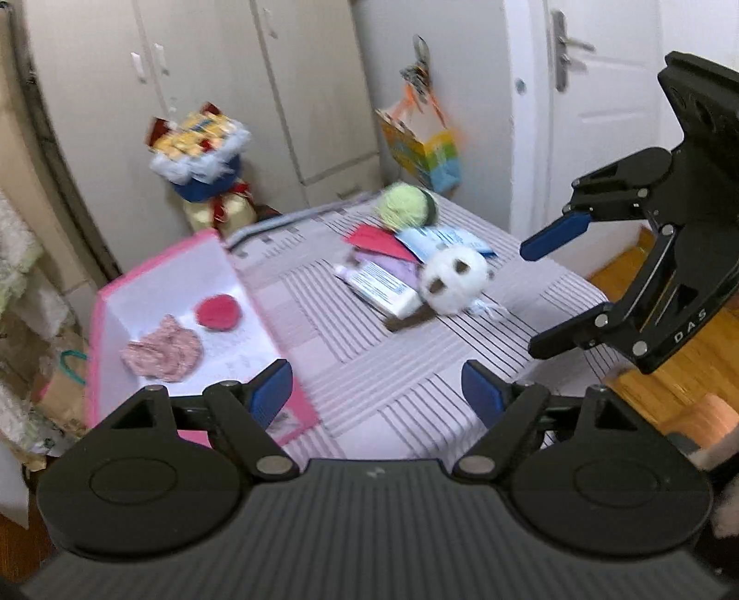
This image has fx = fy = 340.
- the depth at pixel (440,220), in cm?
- 59.3 centimeters
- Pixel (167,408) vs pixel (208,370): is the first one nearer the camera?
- yes
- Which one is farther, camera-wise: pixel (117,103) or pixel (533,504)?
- pixel (117,103)
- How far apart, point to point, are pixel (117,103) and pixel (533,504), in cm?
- 114.7 centimeters
